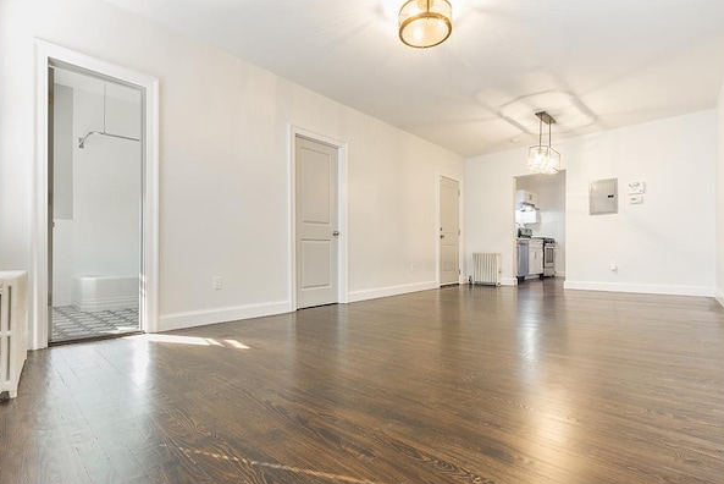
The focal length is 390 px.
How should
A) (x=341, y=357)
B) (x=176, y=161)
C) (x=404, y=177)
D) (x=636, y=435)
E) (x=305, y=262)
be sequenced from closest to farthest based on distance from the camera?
(x=636, y=435) → (x=341, y=357) → (x=176, y=161) → (x=305, y=262) → (x=404, y=177)

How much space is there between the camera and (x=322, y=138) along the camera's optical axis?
15.6ft

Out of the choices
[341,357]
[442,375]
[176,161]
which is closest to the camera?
[442,375]

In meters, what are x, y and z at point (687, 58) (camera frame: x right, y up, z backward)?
(3.22, 1.82, -3.79)

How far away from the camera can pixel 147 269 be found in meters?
3.17

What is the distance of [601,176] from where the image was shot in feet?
20.7

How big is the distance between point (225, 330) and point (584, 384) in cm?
265

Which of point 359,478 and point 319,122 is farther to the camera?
point 319,122

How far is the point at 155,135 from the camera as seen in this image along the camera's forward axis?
321 cm

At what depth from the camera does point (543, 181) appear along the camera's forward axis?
10.1m

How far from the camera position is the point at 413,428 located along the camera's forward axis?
57.6 inches

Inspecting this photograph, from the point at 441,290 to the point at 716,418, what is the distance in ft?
16.3

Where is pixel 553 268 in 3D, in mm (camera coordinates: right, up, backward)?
(4960, -674, -9989)

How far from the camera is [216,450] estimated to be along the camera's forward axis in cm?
131

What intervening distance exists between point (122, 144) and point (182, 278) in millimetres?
3238

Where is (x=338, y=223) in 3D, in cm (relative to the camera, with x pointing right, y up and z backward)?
(-30, 25, -503)

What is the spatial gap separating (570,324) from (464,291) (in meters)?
2.87

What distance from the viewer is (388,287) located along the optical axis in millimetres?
5777

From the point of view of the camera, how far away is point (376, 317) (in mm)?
3932

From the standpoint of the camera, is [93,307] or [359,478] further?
[93,307]

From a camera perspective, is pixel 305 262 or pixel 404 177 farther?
pixel 404 177

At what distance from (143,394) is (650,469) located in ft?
6.63

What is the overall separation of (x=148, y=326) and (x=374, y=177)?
3.48m
